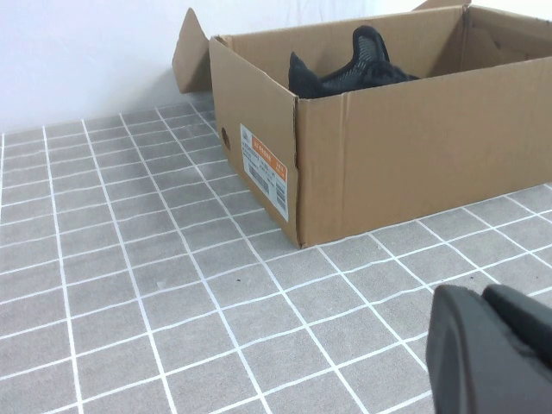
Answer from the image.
> How far does the camera sit from pixel x=185, y=199?
A. 96 cm
B. 51 cm
B
> How far does the camera sit from pixel x=155, y=202?
A. 376 cm
B. 99 cm
C. 51 cm
D. 193 cm
C
> How far does the camera sit from pixel x=178, y=16?
A. 150 cm
B. 220 cm
C. 69 cm
D. 102 cm
C
> How far does the camera sit from pixel x=351, y=175?
A. 87 cm
B. 59 cm
C. 40 cm
C
